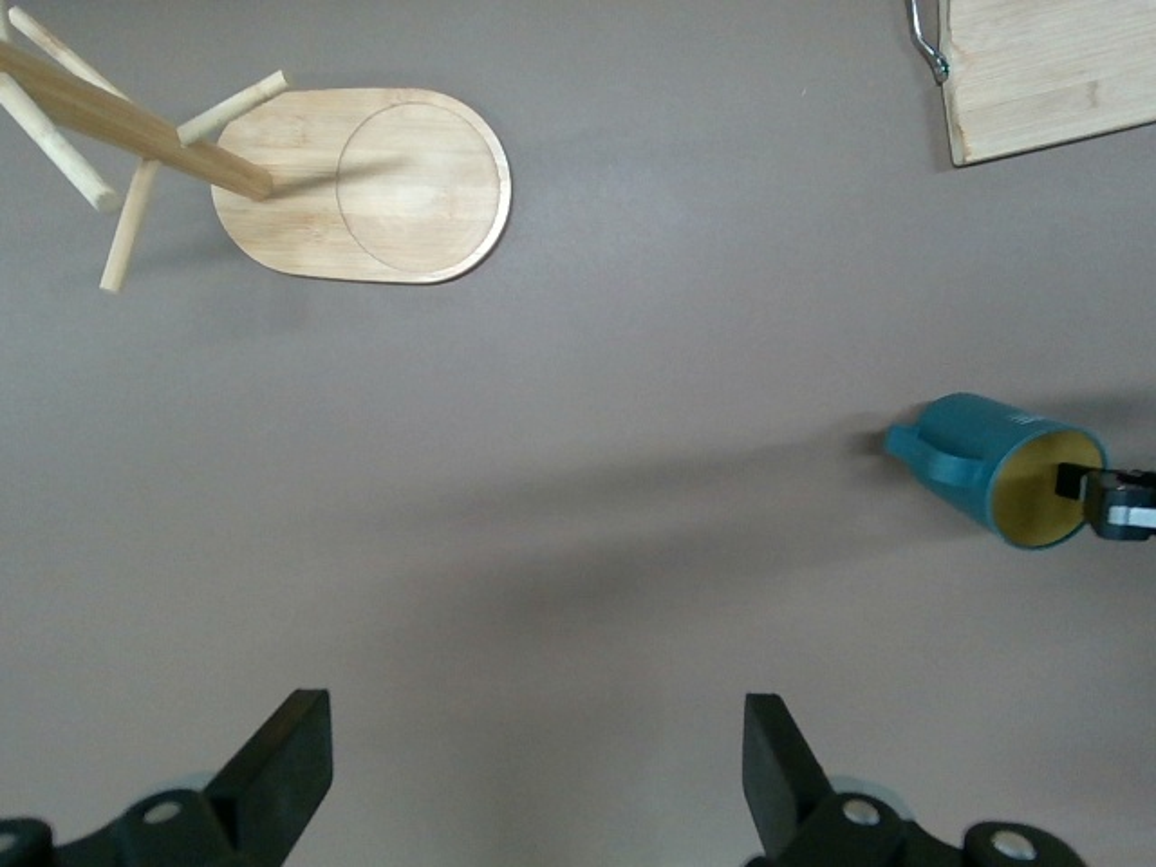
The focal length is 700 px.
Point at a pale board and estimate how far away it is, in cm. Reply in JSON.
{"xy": [391, 179], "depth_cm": 50.8}
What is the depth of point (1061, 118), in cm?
49.2
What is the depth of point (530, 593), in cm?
57.3
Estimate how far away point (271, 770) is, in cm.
12.1
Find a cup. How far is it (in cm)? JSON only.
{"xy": [988, 456], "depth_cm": 43.1}
